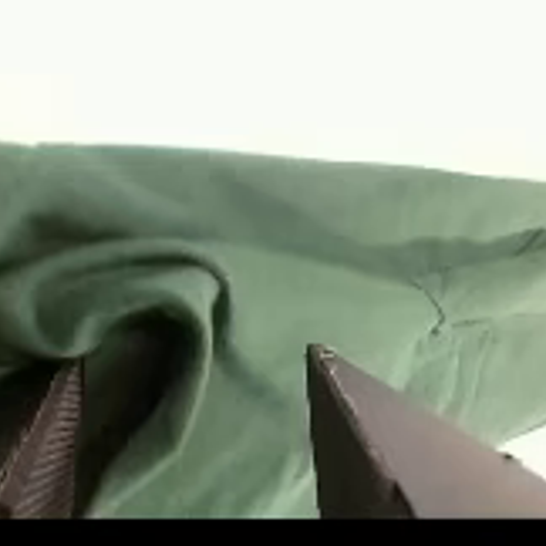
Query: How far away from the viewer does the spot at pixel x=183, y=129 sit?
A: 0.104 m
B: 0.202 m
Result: B
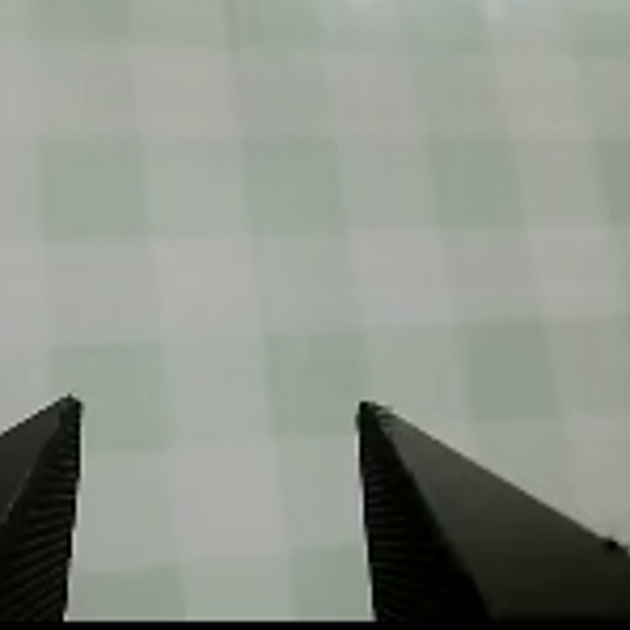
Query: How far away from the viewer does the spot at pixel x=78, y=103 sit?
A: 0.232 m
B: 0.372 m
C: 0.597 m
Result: B
